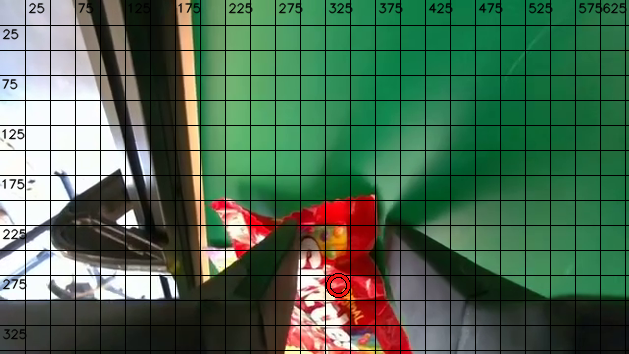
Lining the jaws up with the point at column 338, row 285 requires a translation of 0.3 centimetres left and 1.3 centimetres down.
